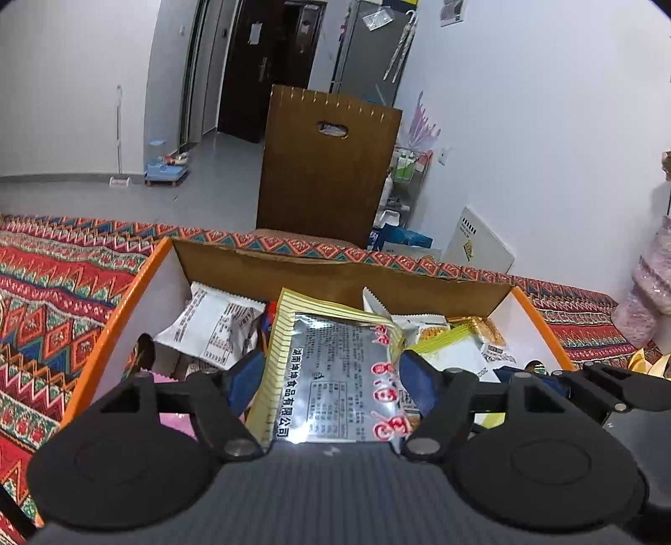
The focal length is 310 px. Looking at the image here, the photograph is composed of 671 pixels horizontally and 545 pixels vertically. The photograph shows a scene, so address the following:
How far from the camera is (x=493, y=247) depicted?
1080 millimetres

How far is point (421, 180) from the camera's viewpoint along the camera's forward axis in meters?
1.772

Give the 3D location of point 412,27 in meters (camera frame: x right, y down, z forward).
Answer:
(0.674, -2.156, 1.973)

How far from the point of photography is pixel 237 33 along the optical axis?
299.8cm

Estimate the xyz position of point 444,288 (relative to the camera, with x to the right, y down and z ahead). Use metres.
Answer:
(0.102, 0.008, 0.276)

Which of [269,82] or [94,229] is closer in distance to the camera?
[94,229]

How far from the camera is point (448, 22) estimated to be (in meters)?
1.414

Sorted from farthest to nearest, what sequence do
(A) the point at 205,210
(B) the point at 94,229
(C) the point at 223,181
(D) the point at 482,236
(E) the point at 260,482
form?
(C) the point at 223,181
(A) the point at 205,210
(D) the point at 482,236
(B) the point at 94,229
(E) the point at 260,482

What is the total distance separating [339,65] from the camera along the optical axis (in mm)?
2227

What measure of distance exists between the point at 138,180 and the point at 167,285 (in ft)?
8.444

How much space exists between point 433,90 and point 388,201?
0.824 metres

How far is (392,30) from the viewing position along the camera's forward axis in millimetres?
2020

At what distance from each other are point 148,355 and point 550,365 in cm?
31.2

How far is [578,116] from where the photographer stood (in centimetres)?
64.2

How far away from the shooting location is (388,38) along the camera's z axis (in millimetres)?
2066

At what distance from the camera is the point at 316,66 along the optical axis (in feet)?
11.689

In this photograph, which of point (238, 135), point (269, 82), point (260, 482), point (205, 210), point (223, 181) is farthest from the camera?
point (238, 135)

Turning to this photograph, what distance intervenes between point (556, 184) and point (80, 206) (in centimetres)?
275.9

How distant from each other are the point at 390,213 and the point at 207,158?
2.111 m

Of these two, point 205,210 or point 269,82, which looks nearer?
point 205,210

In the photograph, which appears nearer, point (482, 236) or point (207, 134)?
point (482, 236)

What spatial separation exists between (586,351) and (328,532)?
47.7cm

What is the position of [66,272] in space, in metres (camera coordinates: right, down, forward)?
(-0.294, -0.008, 0.253)
